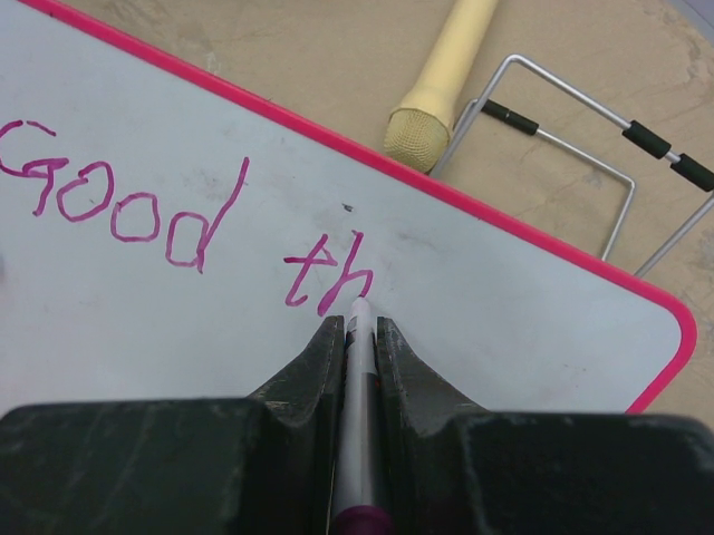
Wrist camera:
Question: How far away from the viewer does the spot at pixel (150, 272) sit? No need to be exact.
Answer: about 188 mm

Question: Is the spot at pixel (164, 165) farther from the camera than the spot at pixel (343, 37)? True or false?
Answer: false

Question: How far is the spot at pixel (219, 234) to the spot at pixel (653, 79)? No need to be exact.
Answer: about 393 mm

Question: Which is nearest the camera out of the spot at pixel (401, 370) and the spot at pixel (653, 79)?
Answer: the spot at pixel (401, 370)

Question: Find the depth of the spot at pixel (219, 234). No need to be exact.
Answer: about 178 mm

